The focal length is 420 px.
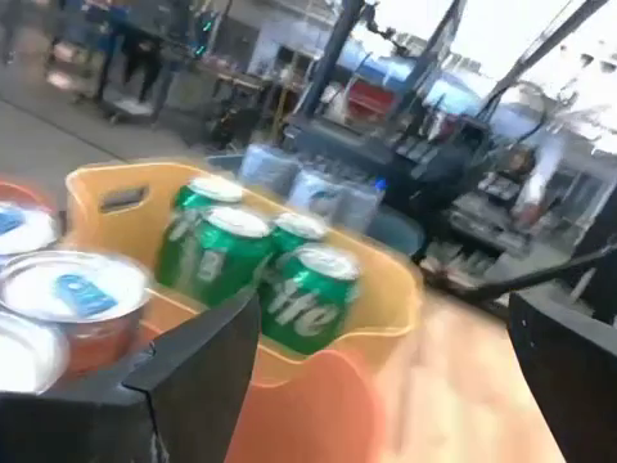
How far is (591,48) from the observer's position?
13.030 feet

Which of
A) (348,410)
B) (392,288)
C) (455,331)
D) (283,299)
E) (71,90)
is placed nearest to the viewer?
(348,410)

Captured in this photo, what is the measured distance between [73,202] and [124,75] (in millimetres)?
4925

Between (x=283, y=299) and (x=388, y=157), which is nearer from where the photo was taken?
(x=283, y=299)

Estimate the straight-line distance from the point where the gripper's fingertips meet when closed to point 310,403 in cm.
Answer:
14.3

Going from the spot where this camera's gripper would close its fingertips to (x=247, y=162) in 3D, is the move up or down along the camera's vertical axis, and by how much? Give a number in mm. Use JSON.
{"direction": "up", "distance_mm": 102}

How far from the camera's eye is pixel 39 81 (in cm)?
451.7

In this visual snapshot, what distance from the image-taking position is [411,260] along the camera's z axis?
0.755m

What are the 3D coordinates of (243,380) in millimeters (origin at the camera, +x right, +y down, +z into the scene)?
(-14, 33, 94)

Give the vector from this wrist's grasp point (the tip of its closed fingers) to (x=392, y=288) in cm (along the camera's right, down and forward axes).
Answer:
(6.2, 3.6, 29.5)

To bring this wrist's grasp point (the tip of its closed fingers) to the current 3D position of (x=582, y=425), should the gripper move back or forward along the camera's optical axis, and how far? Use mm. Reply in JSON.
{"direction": "back", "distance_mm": 35}

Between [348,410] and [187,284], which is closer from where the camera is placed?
[348,410]

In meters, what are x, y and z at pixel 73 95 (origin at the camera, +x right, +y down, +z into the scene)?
(-2.395, -1.392, 4.505)

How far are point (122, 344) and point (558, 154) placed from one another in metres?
5.252

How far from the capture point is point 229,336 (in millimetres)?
86

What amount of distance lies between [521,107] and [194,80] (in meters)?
3.728

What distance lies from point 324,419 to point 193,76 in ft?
17.119

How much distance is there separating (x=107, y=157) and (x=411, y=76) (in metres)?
2.762

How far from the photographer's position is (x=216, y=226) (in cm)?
31.5

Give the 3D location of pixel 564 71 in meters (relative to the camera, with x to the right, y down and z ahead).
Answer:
(2.730, -1.708, 4.179)

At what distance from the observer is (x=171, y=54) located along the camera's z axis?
4.508 metres

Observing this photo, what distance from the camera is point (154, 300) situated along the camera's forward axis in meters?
0.292

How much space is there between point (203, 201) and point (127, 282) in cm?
19.3

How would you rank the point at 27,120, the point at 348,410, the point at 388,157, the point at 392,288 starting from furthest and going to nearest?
the point at 27,120, the point at 388,157, the point at 392,288, the point at 348,410

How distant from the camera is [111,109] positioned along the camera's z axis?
4.393 m

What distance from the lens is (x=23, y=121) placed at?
10.874ft

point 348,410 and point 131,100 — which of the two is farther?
point 131,100
